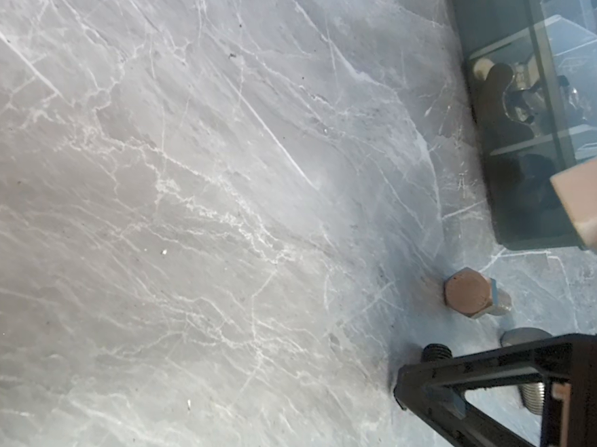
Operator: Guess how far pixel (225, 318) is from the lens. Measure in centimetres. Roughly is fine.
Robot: 18
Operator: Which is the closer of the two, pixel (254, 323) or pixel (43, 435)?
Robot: pixel (43, 435)
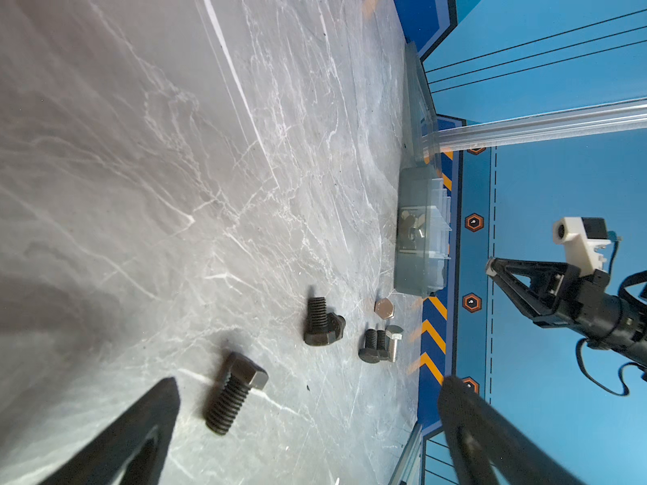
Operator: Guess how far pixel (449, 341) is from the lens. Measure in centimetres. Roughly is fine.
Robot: 74
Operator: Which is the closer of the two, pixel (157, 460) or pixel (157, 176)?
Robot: pixel (157, 460)
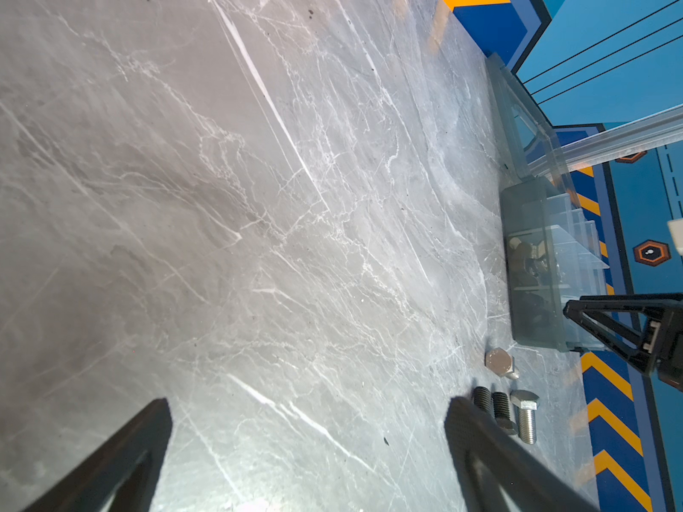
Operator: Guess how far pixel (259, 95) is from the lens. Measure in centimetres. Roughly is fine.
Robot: 17
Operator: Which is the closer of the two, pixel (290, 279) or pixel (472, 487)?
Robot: pixel (472, 487)
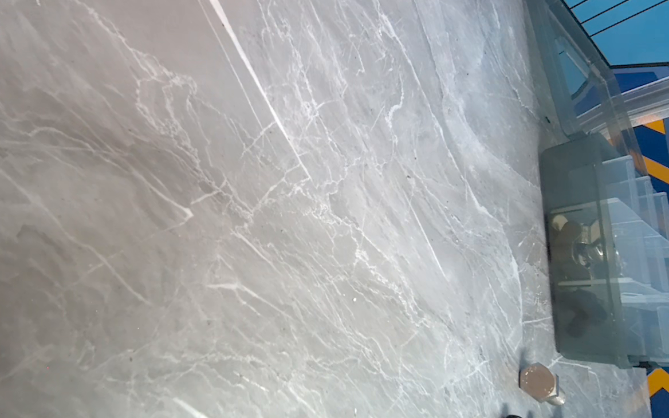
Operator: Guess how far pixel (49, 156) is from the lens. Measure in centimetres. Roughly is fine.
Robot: 12
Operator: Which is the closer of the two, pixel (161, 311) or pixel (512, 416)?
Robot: pixel (161, 311)
